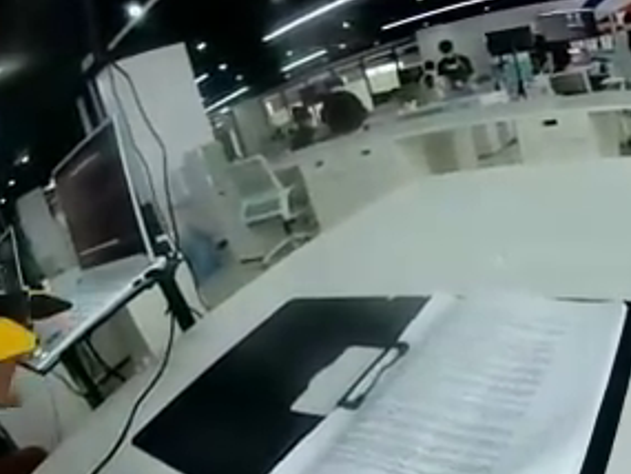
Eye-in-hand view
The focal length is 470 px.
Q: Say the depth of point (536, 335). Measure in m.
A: 0.37 meters.
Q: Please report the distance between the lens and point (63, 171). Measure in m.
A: 0.84 meters.
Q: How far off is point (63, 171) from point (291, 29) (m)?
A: 4.96 meters.
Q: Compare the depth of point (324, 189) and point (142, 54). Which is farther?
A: Point (142, 54).
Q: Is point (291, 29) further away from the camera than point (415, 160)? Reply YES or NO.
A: YES.
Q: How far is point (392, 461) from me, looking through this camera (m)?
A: 0.29 meters.
